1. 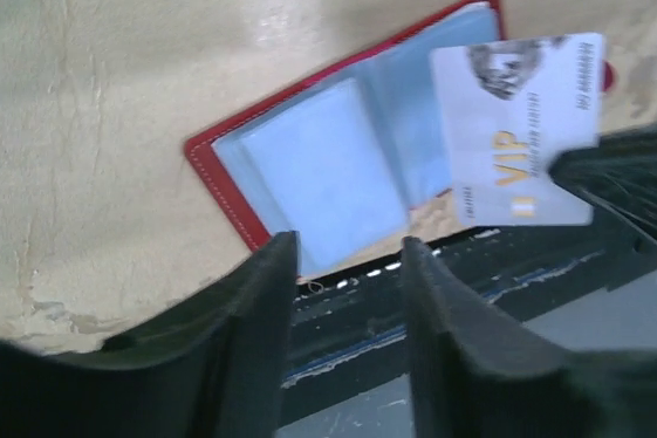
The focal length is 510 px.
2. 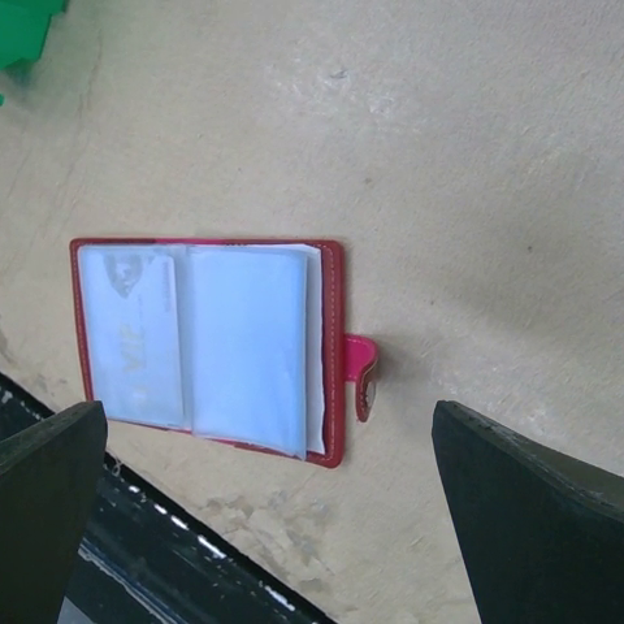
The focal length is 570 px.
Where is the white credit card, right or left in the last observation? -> Left.
